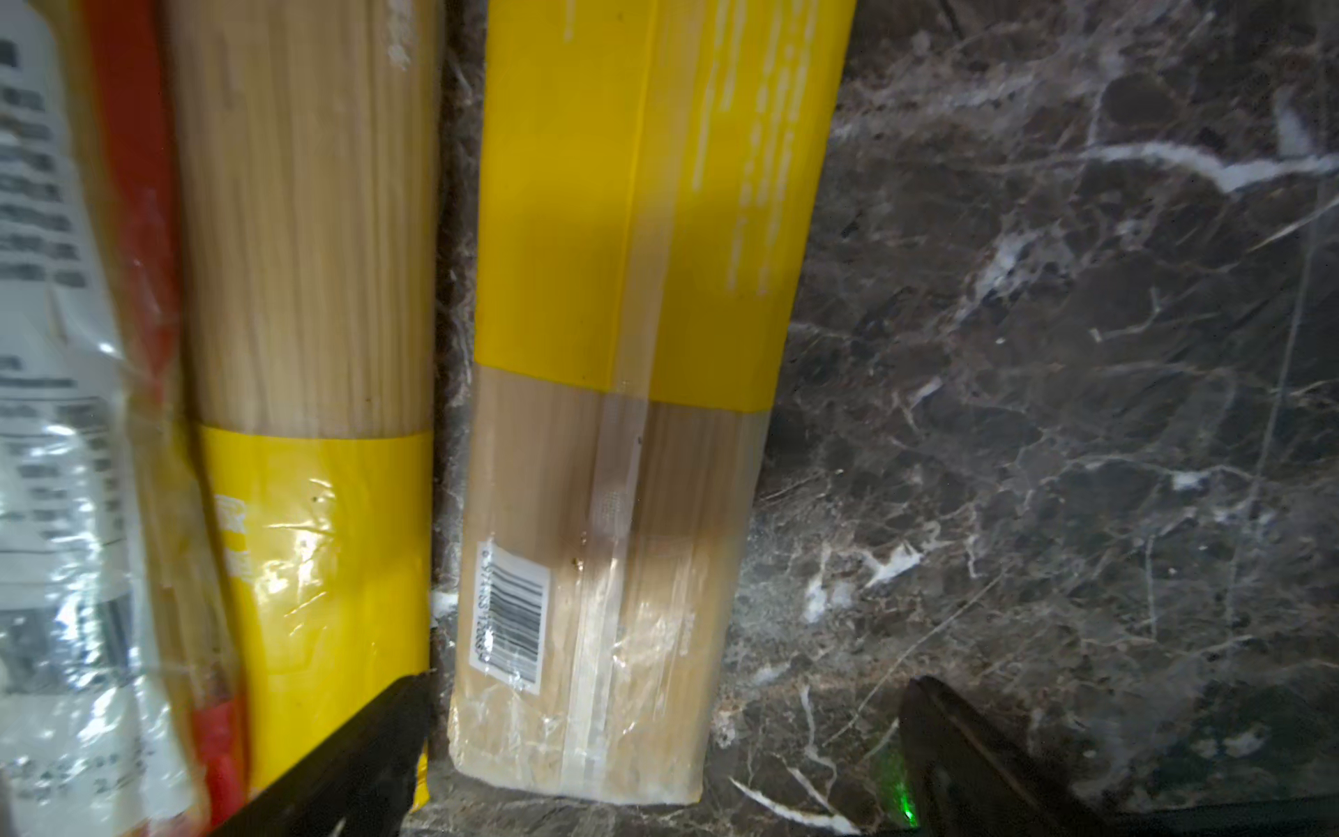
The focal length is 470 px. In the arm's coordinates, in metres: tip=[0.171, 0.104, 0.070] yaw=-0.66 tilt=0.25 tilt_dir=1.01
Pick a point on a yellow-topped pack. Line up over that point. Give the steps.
Yellow-topped pack: at (623, 217)
Going straight down, the gripper lands at: (662, 596)
Offset right in the image ≈ -0.009 m
Offset up in the image ≈ 0.092 m
Image right, in the arm's axes = (cos(yaw), sin(yaw)) = (cos(-0.66), sin(-0.66)) = (0.790, -0.613)
Image up, in the arm's axes = (-sin(yaw), cos(yaw)) = (0.613, 0.790)
Move = offset right × image right + offset up × image up = -0.009 × (0.790, -0.613) + 0.092 × (0.613, 0.790) = (0.049, 0.078) m
Goal = tip + move = (0.171, 0.104) + (0.049, 0.078) = (0.220, 0.182) m
Length of the move = √(0.049² + 0.078²) = 0.092 m
Lined up already (within 0.02 m)? 0.092 ≥ 0.02, so no
